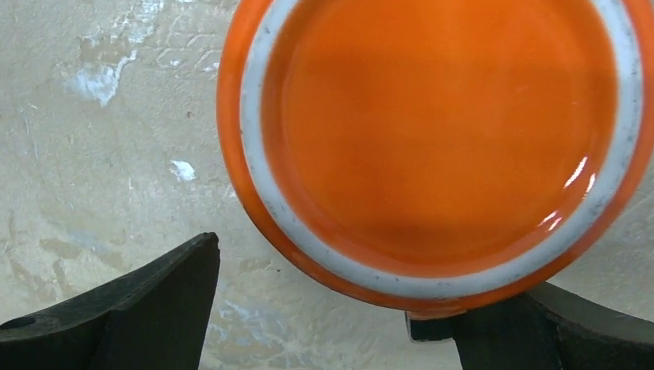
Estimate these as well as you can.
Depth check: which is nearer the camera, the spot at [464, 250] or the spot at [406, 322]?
The spot at [464, 250].

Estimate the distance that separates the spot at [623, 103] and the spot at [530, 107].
1.4 cm.

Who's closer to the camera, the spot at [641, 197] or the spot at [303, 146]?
The spot at [303, 146].

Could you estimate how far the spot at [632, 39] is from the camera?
6.8 cm.

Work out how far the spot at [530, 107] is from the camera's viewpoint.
7.4 cm.

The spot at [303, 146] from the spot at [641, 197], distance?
14.5 cm.

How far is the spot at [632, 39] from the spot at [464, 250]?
4.4 cm.

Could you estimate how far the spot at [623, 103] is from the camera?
7.1 cm.

